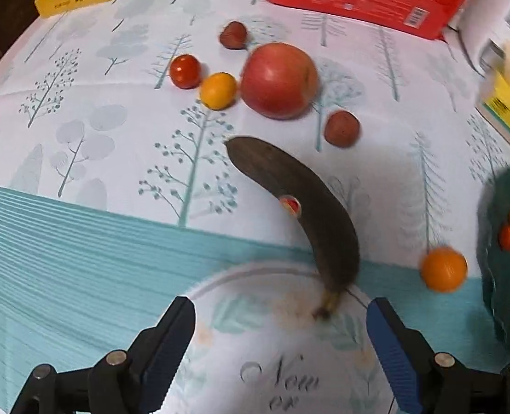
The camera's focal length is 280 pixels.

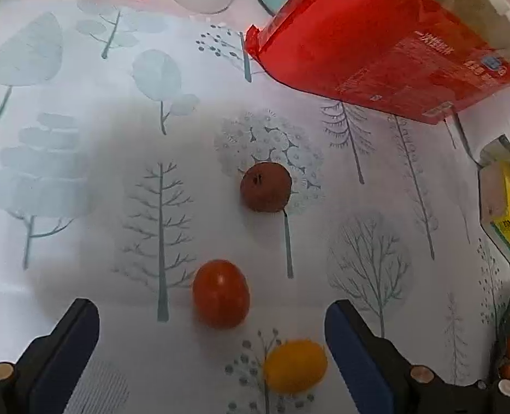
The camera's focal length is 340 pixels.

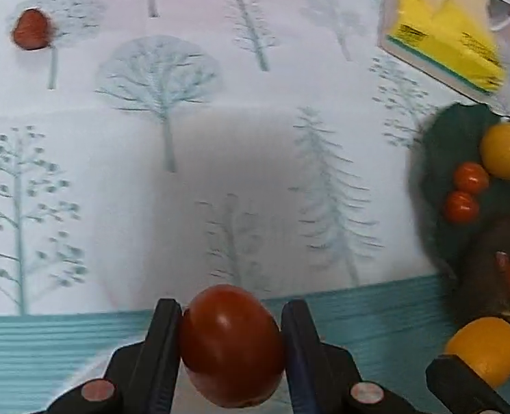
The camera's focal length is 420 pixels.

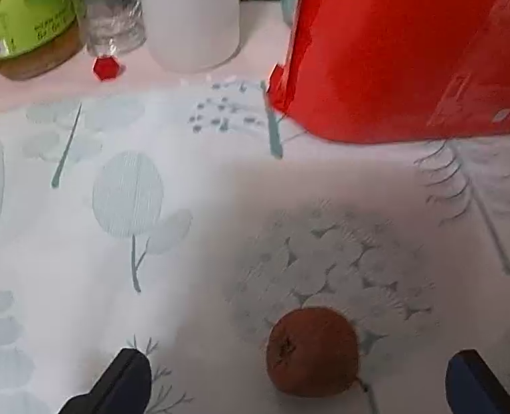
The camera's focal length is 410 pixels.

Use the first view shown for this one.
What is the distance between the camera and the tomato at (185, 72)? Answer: approx. 239 mm
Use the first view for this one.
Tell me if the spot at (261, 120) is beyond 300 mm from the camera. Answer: no
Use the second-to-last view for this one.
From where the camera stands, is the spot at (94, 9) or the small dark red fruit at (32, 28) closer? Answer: the small dark red fruit at (32, 28)
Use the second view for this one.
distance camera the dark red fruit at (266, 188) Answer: approx. 201 mm
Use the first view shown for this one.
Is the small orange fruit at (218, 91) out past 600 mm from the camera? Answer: no
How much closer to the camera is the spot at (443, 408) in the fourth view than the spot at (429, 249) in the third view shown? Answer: 177 mm
